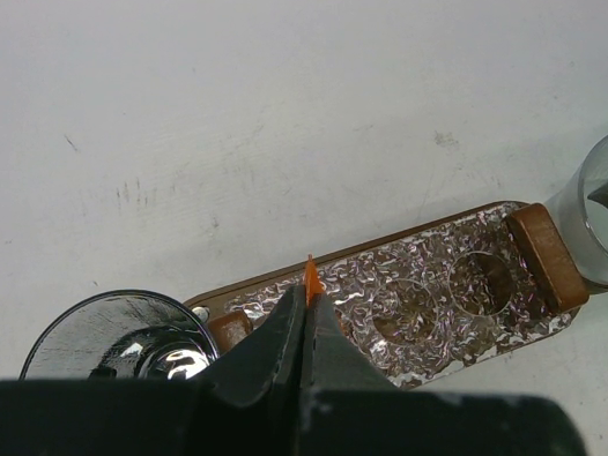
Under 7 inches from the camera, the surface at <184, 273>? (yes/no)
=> No.
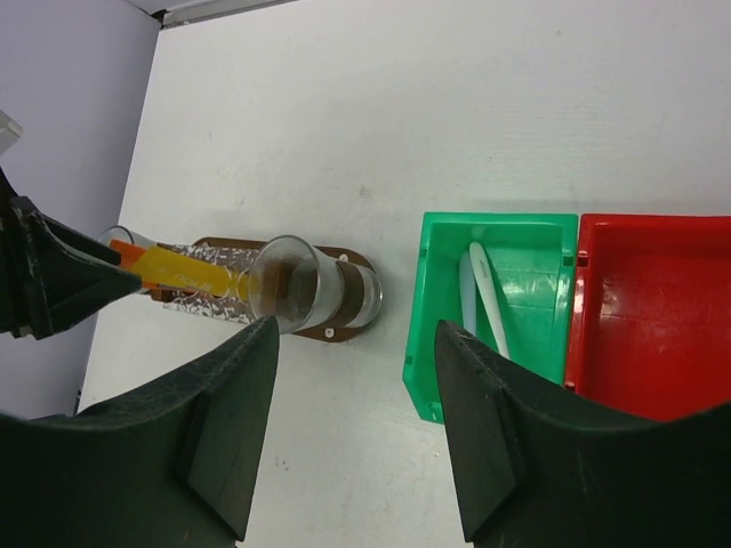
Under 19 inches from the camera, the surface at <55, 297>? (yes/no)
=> Yes.
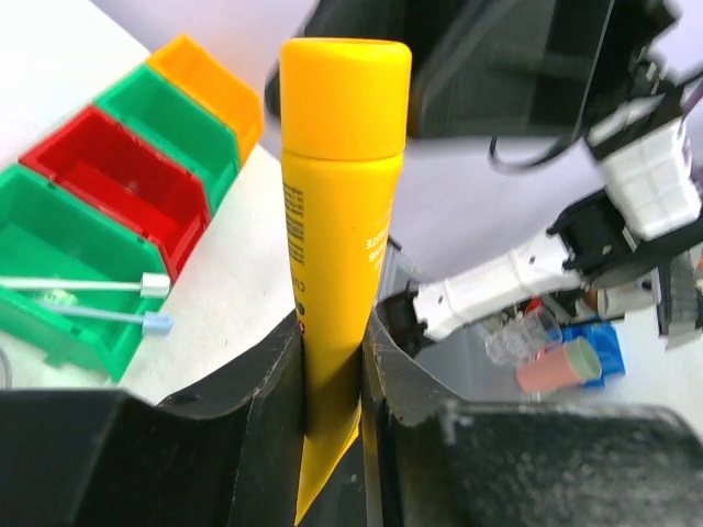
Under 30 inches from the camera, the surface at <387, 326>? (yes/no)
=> Yes.
